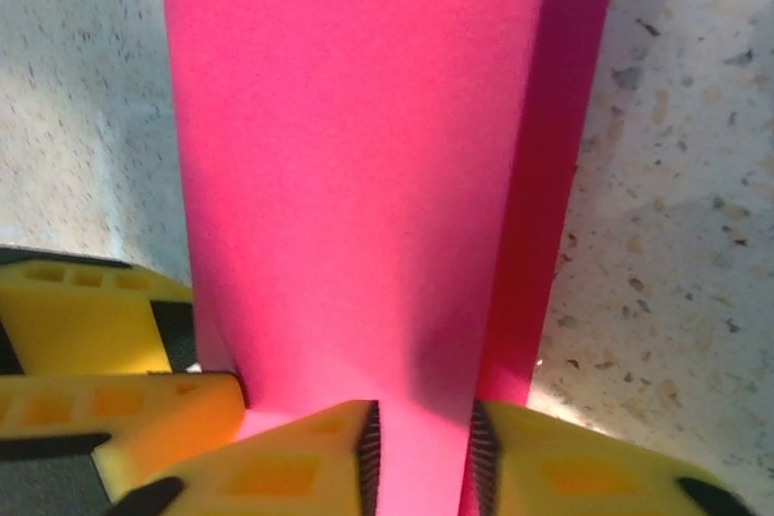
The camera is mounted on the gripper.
For the jaws to reach the pink sheet located at 352,55, they need to travel 0.01 m left, 0.06 m up and 0.02 m forward.
